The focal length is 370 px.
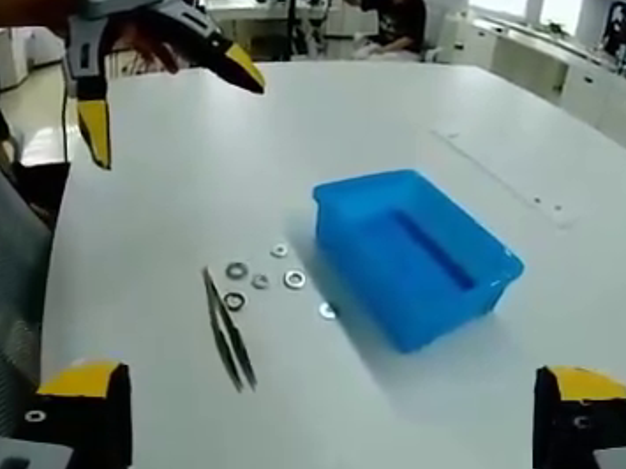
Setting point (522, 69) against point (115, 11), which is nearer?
point (115, 11)

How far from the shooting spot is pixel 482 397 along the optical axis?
0.239 metres

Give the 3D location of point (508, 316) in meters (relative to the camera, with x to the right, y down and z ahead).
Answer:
(0.176, 0.078, 0.301)

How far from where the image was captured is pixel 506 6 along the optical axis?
13.562 ft

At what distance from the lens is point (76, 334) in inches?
9.87

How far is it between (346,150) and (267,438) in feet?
1.323

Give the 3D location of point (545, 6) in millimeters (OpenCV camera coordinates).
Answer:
(3619, -3530, 4190)

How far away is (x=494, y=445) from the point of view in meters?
0.207

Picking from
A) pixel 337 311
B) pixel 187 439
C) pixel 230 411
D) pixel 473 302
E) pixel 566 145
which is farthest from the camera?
pixel 566 145

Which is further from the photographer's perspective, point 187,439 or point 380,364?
point 380,364

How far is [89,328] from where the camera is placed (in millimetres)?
257

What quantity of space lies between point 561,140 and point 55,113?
10.390 ft

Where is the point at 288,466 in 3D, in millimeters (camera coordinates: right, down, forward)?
(-17, 144, 199)

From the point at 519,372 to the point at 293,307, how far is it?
193mm

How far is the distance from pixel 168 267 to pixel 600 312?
17.01 inches

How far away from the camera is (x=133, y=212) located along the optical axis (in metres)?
0.375

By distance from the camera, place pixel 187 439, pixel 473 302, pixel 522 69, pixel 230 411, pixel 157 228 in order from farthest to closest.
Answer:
pixel 522 69, pixel 157 228, pixel 473 302, pixel 230 411, pixel 187 439

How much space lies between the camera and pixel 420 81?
85.8cm

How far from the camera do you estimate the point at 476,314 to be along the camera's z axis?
291 mm

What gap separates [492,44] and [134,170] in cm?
323.6

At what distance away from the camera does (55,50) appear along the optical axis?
3296 mm

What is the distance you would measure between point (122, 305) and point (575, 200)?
23.86 inches

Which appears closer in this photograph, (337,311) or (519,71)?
(337,311)
